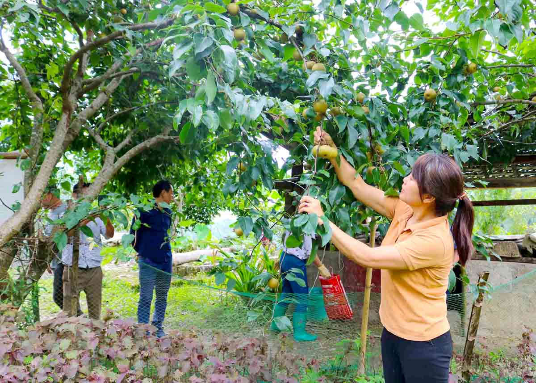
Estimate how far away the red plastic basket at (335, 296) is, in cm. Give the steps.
Edge pixels: (331, 275), (344, 319)
Real span ≈ 39.9 cm
Span in pixels = sqrt((344 - 331)^2 + (319 - 275)^2) = 46 px
Focal length ≈ 410 px
Distance = focal length * real span / span in pixels = 410 * 39.9 / 46 = 355.6 cm
